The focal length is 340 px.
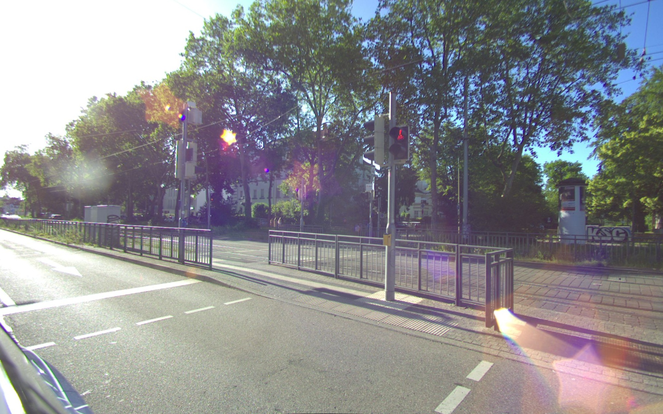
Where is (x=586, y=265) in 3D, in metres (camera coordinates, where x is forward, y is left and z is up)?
(10.31, -7.77, -1.74)

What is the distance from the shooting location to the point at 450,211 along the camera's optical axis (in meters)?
43.8

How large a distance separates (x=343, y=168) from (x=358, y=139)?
3.70 m

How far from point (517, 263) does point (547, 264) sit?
859mm

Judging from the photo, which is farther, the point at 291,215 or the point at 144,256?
the point at 291,215

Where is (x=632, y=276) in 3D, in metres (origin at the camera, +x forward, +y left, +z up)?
(8.73, -7.75, -1.74)

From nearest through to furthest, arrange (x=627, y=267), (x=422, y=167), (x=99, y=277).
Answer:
(x=99, y=277), (x=627, y=267), (x=422, y=167)

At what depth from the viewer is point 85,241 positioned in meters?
15.3

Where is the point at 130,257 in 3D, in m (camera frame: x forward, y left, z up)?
(10.77, 6.12, -1.58)

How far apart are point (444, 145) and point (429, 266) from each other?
68.1ft

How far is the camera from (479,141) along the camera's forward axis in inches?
1006

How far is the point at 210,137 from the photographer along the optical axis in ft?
138

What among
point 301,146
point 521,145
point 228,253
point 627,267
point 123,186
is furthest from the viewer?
point 123,186

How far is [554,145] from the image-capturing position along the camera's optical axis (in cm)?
2319

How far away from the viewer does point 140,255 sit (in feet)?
36.5

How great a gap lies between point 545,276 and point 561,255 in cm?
441

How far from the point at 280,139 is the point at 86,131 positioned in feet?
83.8

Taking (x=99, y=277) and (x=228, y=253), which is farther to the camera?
(x=228, y=253)

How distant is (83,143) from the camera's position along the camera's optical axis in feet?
145

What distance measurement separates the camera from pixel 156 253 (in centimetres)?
1185

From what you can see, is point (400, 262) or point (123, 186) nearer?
point (400, 262)

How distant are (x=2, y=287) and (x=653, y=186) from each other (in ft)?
133

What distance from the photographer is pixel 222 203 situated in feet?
143
